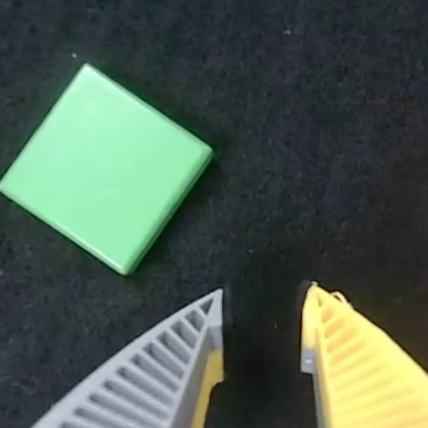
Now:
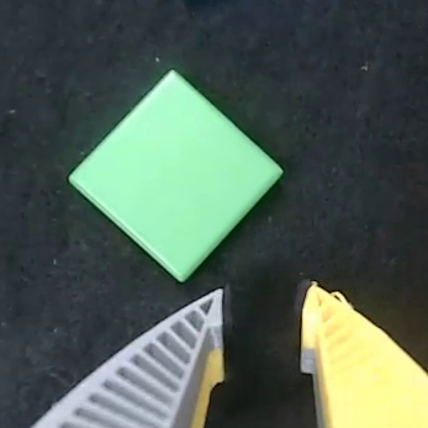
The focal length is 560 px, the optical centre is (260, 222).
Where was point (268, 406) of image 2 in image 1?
[235, 388]
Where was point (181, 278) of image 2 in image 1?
[124, 271]
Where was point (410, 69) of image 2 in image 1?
[334, 27]
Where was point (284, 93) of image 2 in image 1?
[208, 70]
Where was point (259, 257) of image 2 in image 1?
[206, 240]
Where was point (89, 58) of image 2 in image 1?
[5, 64]
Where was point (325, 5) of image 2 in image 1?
out of view
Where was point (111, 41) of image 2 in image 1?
[24, 43]
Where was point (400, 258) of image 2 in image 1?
[350, 221]
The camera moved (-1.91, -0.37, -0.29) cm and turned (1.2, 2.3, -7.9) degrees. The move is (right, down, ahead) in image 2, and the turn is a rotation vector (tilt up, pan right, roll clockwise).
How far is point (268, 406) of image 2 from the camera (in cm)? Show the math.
In image 1: (235, 388)
Lens distortion: small
With the camera's turn undone = (235, 388) rotated by (-1.2, -2.3, 7.9) degrees = (189, 395)
Parallax in x = 189 - 268 = -79 px
Pixels from centre = 189 - 260 = -71 px
Depth = (focal length × move right - pixels from centre × move ahead) / parallax = (560 × (-1.91) - (-71) × (-0.29)) / (-79) = (-1069.6 - 20.59) / (-79) = -1090.19 / (-79) = 13.8 cm
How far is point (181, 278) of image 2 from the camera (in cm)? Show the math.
In image 1: (124, 271)
Lens distortion: small
With the camera's turn undone = (124, 271) rotated by (-1.2, -2.3, 7.9) degrees = (93, 262)
Parallax in x = 93 - 181 = -88 px
Pixels from centre = 93 - 260 = -167 px
Depth = (focal length × move right - pixels from centre × move ahead) / parallax = (560 × (-1.91) - (-167) × (-0.29)) / (-88) = (-1069.6 - 48.43) / (-88) = -1118.03 / (-88) = 12.7 cm
